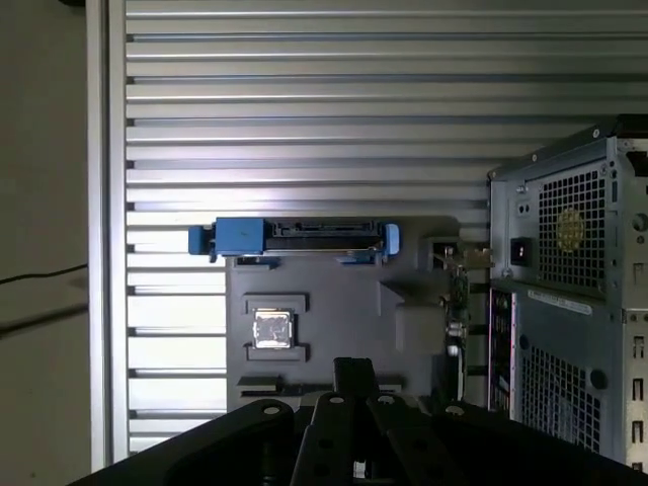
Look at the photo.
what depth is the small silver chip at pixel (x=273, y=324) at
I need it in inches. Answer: 14.1 inches.
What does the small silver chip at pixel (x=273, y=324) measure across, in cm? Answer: 3.4 centimetres.
